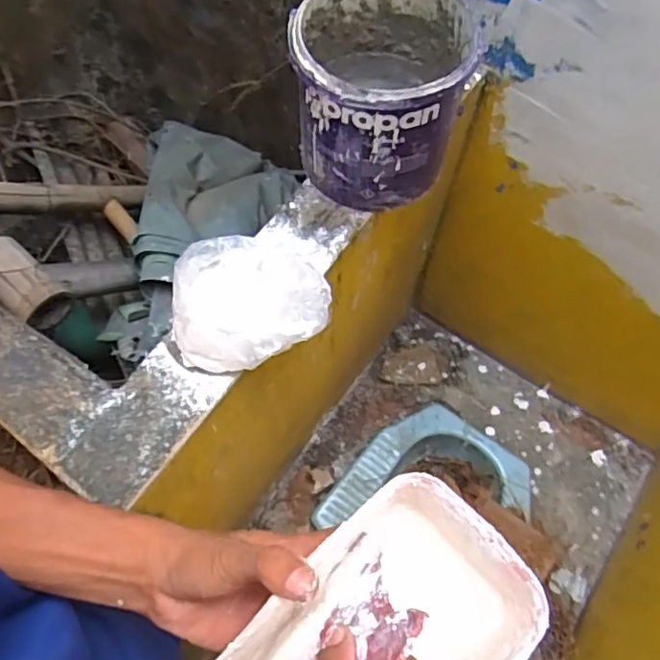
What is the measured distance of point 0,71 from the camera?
1.096 m

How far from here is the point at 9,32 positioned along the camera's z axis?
1.108 m

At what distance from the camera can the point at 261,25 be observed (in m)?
1.018

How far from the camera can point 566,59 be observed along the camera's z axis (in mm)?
742

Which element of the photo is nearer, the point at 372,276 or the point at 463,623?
the point at 463,623

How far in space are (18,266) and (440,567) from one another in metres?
0.670

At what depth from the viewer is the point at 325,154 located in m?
0.667

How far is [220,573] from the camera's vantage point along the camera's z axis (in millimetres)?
339

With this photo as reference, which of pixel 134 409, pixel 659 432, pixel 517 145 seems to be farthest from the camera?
pixel 659 432

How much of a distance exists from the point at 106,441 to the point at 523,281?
850 millimetres

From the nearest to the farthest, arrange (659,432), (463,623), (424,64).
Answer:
(463,623), (424,64), (659,432)

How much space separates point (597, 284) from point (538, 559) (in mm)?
535

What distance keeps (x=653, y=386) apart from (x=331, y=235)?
802mm

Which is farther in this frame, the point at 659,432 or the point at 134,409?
the point at 659,432

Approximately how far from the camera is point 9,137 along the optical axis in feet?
3.821

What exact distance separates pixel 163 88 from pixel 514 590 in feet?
4.282

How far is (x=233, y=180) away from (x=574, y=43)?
618mm

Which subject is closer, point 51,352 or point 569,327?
point 51,352

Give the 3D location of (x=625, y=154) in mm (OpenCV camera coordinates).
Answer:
(389, -233, 803)

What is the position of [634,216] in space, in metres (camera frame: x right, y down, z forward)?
(0.439, -0.167, 0.886)

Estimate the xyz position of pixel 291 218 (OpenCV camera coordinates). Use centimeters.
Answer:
(-4.7, -13.4, 71.8)

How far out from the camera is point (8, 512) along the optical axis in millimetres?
360

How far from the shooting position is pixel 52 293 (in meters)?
0.788
